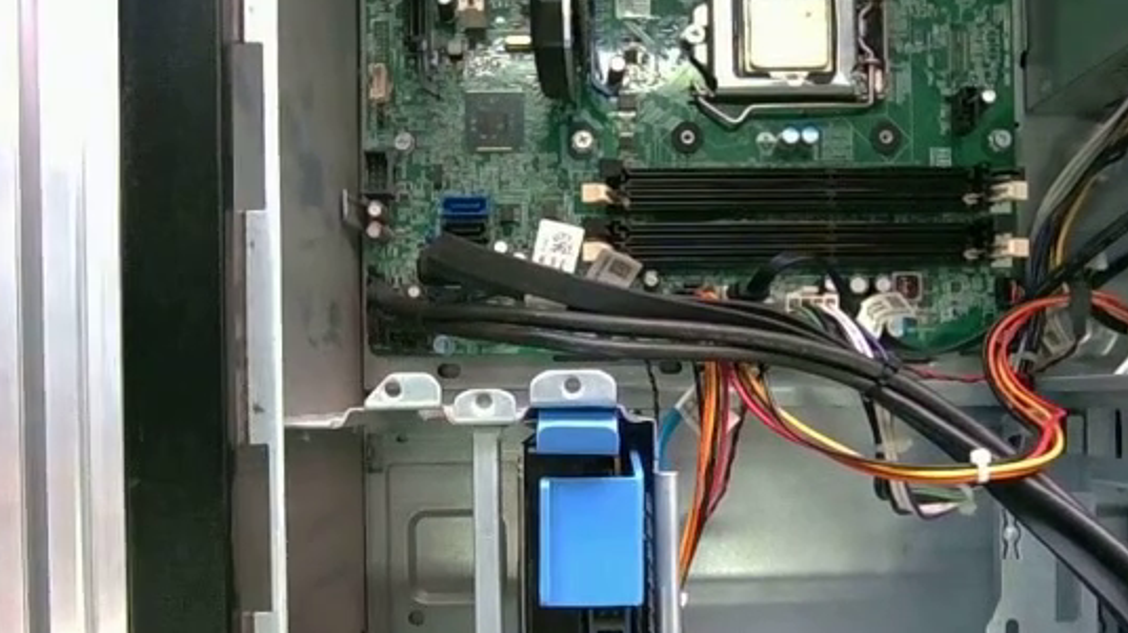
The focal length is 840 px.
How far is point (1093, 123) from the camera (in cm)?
32.3
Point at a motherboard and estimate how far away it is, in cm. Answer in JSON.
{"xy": [764, 95], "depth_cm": 30.7}
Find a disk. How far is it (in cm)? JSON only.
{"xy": [594, 541], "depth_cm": 16.8}
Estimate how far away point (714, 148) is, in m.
0.311
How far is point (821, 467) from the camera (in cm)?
32.9
